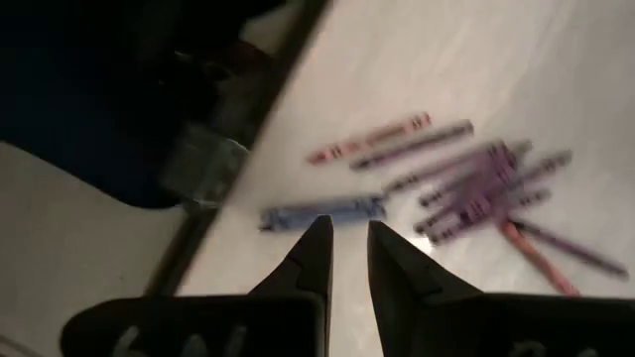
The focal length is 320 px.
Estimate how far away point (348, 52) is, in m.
0.242
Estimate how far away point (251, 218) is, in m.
0.235
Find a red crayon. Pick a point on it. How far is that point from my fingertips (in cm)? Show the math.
Where the fingertips would meet: at (349, 234), depth: about 10.9 cm
Red crayon: at (338, 150), depth: about 24.1 cm
Ahead = object depth - fingertip depth = 24.1 - 10.9 = 13.2 cm
Right of the fingertips: about 0.5 cm
Down from the fingertips: about -4.1 cm
Distance = sqrt(ahead^2 + right^2 + down^2) = sqrt(13.2^2 + 0.5^2 + (-4.1)^2) = 13.8 cm
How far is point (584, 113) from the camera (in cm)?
24.0
